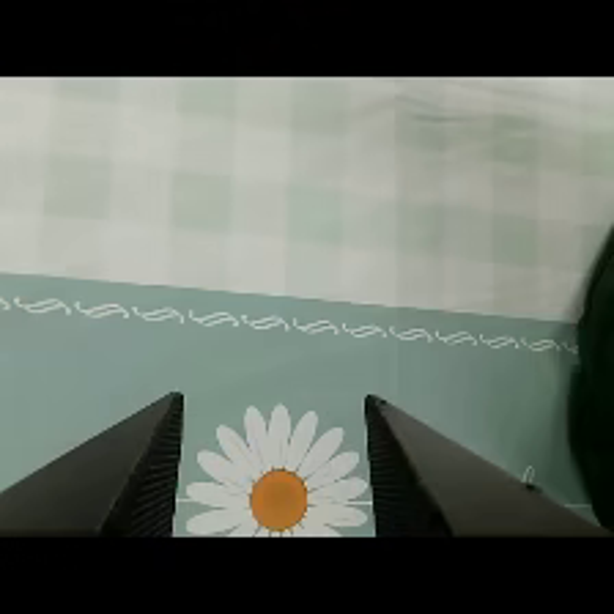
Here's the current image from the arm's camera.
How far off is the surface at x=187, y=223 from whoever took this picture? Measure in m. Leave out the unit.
0.428
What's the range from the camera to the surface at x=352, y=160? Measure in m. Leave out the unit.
0.465
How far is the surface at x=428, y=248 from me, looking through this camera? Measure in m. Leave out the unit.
0.473
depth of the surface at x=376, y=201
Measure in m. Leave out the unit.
0.467
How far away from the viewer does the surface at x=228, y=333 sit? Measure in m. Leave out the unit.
0.427
